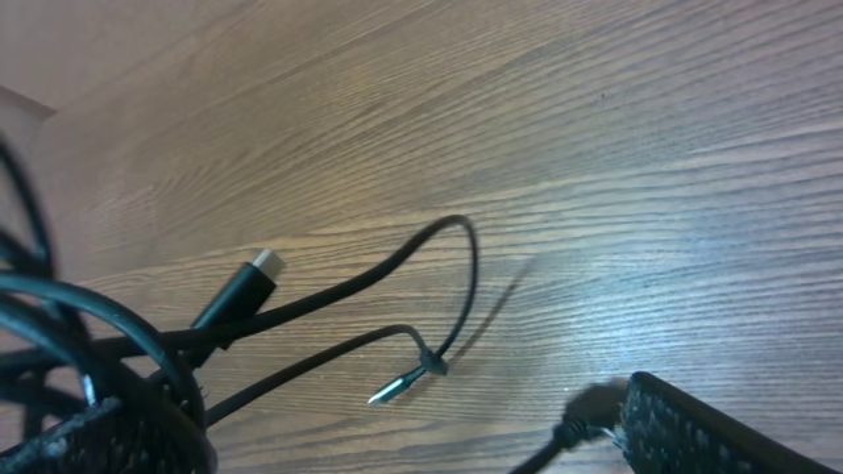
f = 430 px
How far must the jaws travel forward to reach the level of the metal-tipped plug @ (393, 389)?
17.2 cm from the fingertips.
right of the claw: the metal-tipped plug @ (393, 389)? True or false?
false
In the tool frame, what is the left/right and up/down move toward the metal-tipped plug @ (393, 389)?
Move the gripper 1.9 cm left and 16.7 cm down.
